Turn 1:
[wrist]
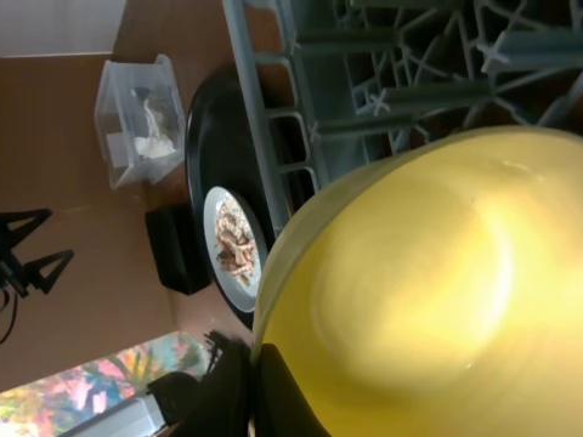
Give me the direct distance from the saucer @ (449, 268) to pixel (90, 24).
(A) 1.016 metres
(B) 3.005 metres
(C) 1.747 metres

(A)

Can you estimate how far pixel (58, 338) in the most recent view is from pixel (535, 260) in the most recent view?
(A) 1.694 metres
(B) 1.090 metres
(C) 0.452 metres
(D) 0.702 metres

(B)

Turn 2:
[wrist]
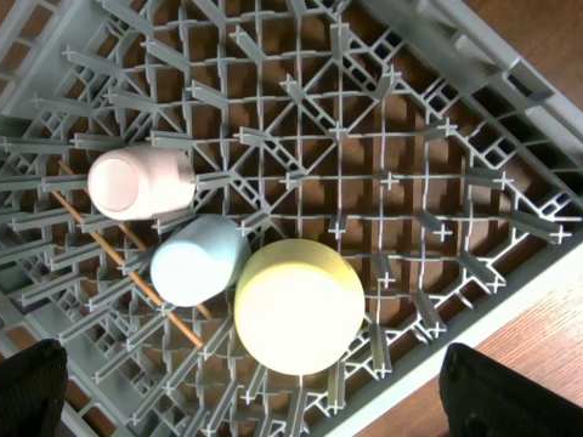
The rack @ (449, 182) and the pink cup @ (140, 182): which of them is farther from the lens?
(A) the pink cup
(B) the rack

(B)

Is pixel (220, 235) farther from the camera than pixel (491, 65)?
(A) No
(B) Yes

(B)

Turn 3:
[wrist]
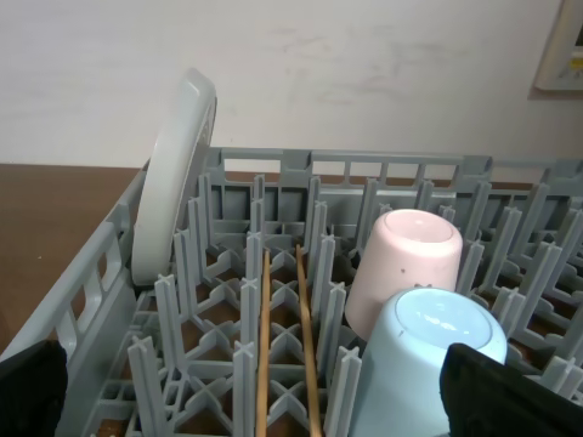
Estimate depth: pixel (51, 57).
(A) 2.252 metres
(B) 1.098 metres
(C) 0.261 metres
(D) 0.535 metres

(D)

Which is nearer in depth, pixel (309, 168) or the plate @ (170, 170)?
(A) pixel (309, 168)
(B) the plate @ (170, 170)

(B)

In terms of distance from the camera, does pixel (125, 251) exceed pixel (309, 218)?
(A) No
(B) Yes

(A)

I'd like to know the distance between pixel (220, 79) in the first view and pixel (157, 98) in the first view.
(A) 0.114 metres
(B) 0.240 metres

(B)

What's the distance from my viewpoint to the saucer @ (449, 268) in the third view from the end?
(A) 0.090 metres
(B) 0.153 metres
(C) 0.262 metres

(B)

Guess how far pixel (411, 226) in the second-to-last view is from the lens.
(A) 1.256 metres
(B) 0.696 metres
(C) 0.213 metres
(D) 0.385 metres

(D)

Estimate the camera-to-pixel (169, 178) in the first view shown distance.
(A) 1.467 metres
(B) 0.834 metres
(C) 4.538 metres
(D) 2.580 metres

(B)

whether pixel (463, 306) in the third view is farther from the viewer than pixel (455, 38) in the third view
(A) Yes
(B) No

(B)

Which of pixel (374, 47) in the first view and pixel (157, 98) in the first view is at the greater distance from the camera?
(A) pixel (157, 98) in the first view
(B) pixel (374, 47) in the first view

(A)

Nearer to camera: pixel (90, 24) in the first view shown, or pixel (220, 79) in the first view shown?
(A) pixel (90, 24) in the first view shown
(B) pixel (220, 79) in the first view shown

(B)

